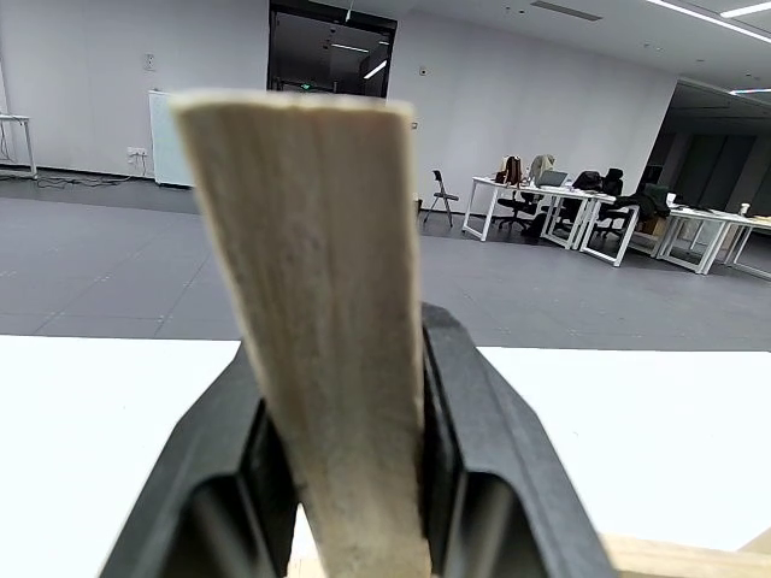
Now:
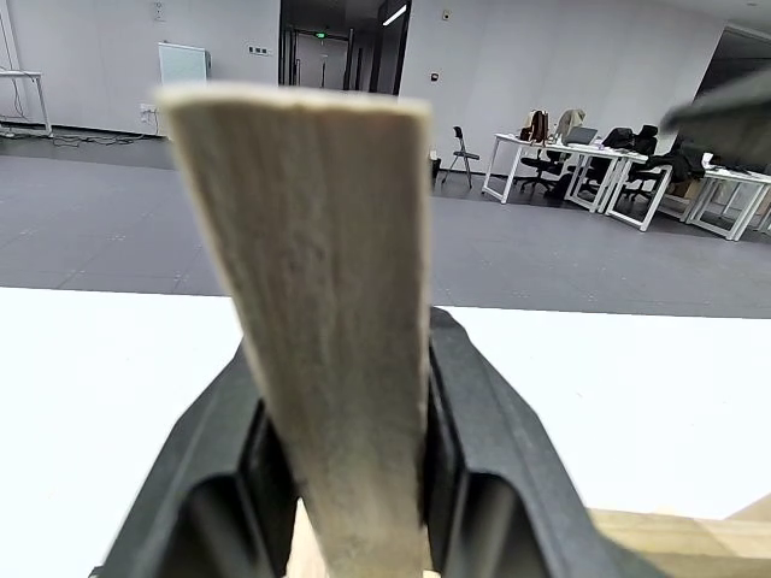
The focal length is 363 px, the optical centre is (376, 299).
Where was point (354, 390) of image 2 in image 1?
moved
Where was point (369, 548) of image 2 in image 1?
moved
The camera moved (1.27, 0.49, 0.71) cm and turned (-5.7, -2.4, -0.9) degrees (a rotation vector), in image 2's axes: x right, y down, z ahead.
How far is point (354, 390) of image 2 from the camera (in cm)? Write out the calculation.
Same point in image 1: it moved, so can't triangulate
Estimated depth ≈ 5.7 cm
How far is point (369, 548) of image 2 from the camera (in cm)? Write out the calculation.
Same point in image 1: it moved, so can't triangulate
Estimated depth ≈ 7.6 cm
